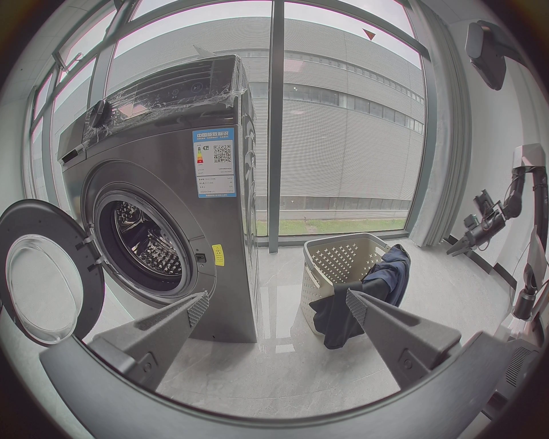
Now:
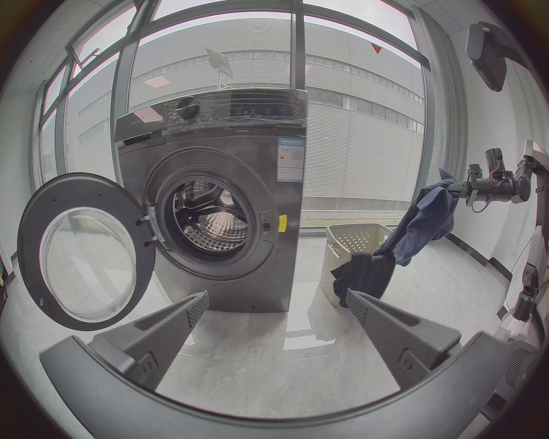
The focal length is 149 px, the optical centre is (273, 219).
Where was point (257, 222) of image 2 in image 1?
[189, 251]
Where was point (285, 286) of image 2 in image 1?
[245, 321]
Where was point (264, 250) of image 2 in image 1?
[206, 284]
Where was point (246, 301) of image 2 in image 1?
[204, 331]
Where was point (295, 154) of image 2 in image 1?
[219, 154]
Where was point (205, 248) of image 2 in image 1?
[154, 272]
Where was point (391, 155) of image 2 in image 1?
[388, 153]
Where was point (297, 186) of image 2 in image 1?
[230, 202]
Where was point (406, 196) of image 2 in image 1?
[405, 194]
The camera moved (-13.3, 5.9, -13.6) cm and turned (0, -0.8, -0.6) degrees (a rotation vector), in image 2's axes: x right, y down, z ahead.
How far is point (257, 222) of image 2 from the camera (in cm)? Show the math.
Same point in image 1: (189, 251)
Lens distortion: too large to triangulate
Depth by eye ≈ 43.1 cm
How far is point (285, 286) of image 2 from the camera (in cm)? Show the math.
Same point in image 1: (245, 321)
Lens distortion: too large to triangulate
Depth by eye ≈ 53.9 cm
